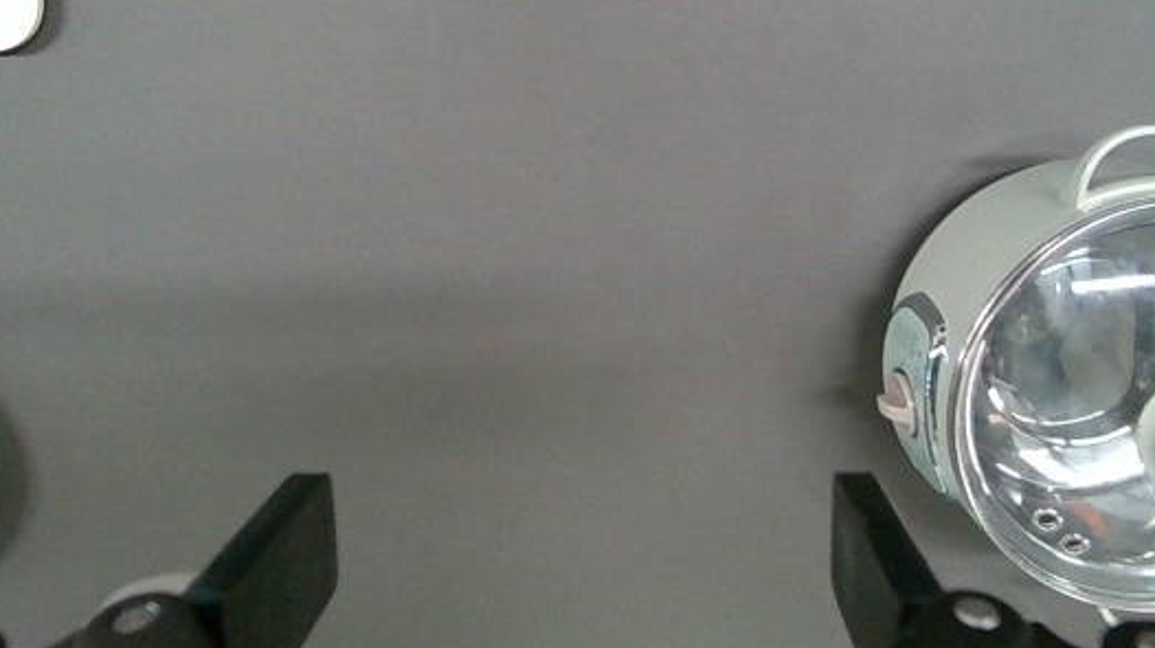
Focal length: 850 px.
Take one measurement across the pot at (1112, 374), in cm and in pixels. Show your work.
Actual size: about 26.4 cm
Opposite edges: (1097, 143), (1097, 607)
Size in pixels = 607 - 143 = 464 px
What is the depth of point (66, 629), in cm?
64.5
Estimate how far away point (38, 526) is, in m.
0.630
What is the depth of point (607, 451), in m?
0.613
